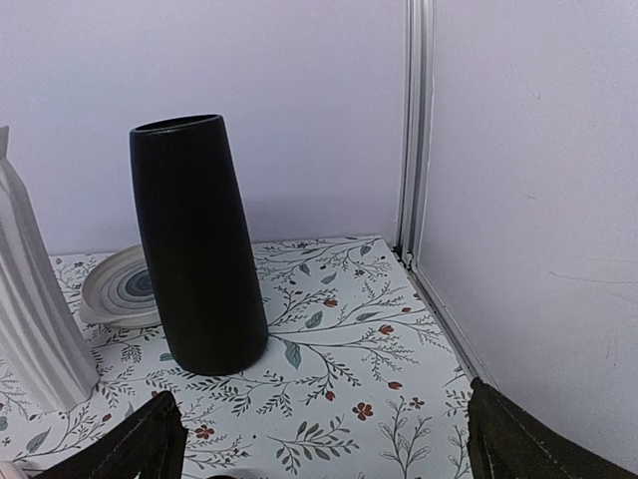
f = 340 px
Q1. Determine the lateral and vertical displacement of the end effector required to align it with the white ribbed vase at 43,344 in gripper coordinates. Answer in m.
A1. 0.217m left; 0.072m down.

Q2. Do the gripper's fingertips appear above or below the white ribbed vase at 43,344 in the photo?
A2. Below.

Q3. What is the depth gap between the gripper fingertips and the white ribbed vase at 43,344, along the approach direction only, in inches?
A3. Roughly 3.2in.

